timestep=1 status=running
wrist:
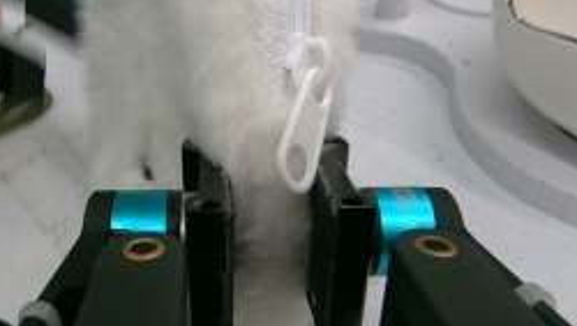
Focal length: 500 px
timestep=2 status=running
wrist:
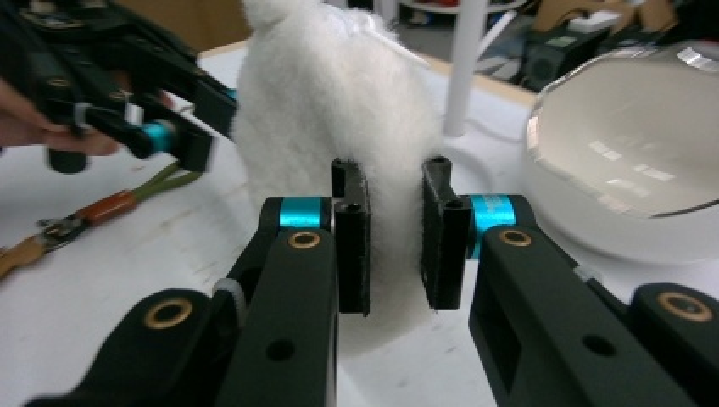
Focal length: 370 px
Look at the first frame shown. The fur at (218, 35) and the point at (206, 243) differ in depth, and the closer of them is the point at (206, 243).
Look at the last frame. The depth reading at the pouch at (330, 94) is 12cm.
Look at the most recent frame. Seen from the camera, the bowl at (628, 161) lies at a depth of 25cm.
